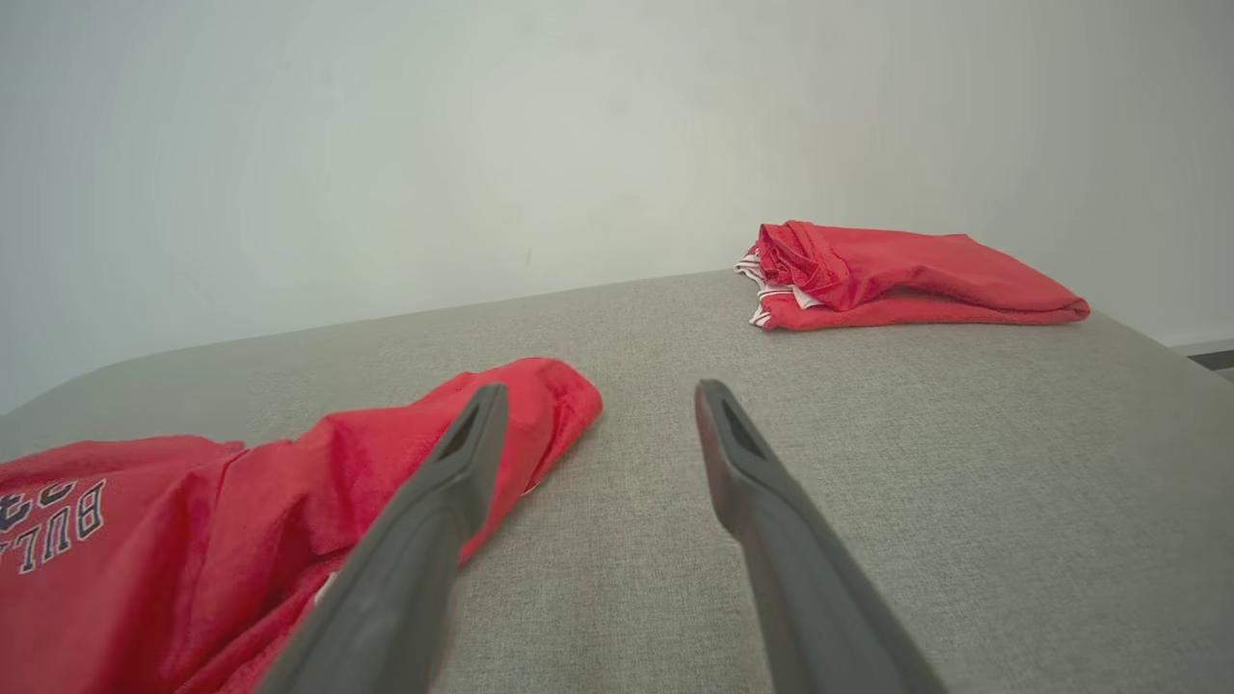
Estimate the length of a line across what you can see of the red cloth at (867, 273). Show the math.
Actual span ≈ 19.7 cm
Endpoints: (763, 277), (1032, 269)
Span in pixels = √((1032 - 763)² + (277 - 269)²) = 269 px
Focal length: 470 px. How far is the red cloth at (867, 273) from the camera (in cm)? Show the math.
Depth = focal length · actual span / span in pixels = 470 · 19.7 / 269 = 34.4 cm
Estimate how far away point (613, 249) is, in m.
0.63
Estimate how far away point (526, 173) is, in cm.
58.5
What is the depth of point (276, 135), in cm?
56.6
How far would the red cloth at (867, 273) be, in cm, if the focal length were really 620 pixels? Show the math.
Depth = focal length · actual span / span in pixels = 620 · 19.7 / 269 = 45.4 cm
